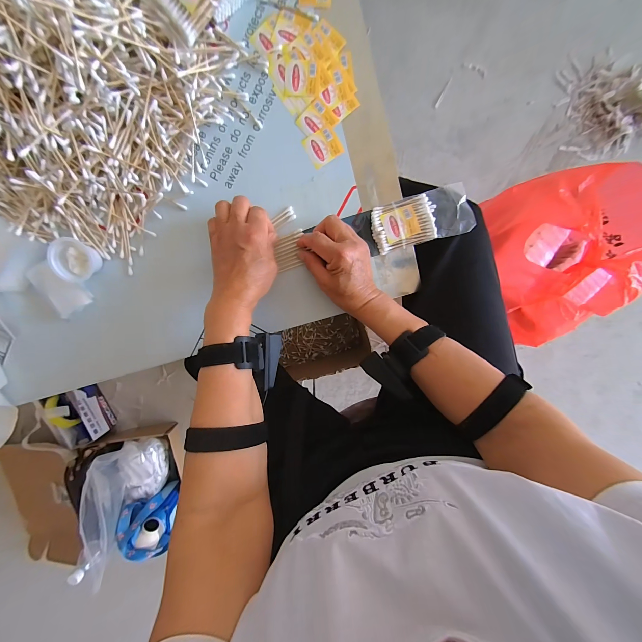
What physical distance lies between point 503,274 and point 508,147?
18.91 inches

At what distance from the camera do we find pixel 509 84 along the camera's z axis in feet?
2.471

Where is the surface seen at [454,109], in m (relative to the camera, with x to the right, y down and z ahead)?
(0.375, -0.592, 0.757)

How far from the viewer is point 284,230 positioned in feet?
1.184

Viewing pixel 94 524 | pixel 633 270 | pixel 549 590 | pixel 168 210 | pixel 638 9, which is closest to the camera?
pixel 549 590

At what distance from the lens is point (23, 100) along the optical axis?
10.86 inches

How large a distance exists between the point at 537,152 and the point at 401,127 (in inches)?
16.00

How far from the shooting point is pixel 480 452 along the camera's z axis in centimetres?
28.0

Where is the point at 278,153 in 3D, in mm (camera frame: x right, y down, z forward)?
(-55, -217, 351)

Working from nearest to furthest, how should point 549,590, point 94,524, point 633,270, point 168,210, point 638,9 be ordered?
point 549,590 → point 168,210 → point 633,270 → point 94,524 → point 638,9

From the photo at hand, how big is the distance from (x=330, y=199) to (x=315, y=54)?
16.9 cm

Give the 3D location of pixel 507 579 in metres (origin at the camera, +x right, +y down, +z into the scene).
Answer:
(0.095, 0.132, 0.137)

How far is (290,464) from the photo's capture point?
34.2 centimetres

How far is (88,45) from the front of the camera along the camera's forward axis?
10.51 inches

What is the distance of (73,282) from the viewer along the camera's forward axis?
34.5 centimetres

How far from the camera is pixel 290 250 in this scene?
1.196ft

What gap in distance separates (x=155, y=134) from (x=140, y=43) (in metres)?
0.080

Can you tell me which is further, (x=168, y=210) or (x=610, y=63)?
(x=610, y=63)

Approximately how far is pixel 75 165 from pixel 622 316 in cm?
134.4

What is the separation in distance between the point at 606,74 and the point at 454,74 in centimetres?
41.5

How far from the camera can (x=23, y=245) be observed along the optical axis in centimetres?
33.0

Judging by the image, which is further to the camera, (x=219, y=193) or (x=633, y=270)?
(x=633, y=270)

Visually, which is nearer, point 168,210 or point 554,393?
point 168,210
